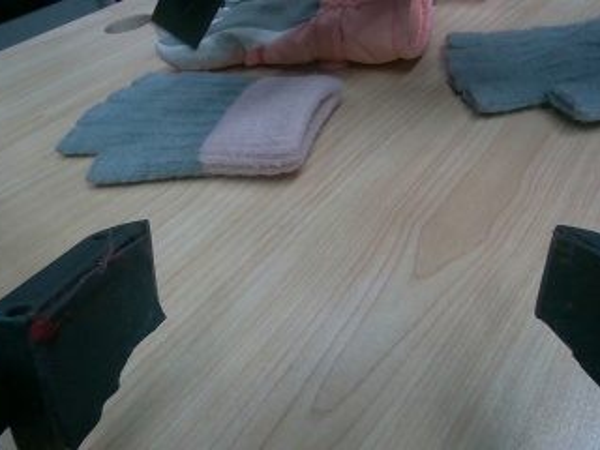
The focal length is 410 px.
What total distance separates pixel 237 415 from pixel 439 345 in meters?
0.066

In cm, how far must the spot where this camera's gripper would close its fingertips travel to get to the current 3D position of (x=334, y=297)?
3.7

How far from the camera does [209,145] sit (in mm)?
206

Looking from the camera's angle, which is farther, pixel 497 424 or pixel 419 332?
pixel 419 332

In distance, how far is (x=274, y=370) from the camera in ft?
0.427

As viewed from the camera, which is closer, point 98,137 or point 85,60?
point 98,137

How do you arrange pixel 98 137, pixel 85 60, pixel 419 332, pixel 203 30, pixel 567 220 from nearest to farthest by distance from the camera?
pixel 419 332, pixel 567 220, pixel 203 30, pixel 98 137, pixel 85 60

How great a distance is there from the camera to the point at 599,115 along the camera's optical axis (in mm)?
185

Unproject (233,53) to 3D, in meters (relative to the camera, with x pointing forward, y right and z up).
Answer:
(0.278, -0.045, 0.117)

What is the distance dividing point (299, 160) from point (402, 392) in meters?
0.111

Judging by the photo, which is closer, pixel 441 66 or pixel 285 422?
pixel 285 422

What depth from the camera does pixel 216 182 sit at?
0.204 meters

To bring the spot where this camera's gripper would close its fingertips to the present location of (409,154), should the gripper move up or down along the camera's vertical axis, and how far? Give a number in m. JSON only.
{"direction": "up", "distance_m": 0.042}

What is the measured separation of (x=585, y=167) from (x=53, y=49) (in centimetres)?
44.3

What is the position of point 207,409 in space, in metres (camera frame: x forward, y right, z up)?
(0.125, -0.028, -0.056)

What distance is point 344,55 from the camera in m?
0.257

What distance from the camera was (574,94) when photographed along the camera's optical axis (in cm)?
19.4

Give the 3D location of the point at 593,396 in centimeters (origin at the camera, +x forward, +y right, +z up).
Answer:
(11.0, 8.2, -4.8)

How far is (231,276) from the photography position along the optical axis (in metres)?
0.160

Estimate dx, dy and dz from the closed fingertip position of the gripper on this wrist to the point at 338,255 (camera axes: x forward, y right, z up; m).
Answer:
(0.046, 0.003, -0.005)

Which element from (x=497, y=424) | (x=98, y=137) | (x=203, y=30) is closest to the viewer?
(x=497, y=424)

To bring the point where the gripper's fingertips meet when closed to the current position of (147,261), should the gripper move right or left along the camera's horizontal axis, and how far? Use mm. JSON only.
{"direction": "left", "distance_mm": 46}

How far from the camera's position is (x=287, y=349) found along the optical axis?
0.441ft

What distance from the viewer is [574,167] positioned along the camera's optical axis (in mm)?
173

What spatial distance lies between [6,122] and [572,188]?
1.148 feet

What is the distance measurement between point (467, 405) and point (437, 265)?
0.051 metres

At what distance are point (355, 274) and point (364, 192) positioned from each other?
4.6 centimetres
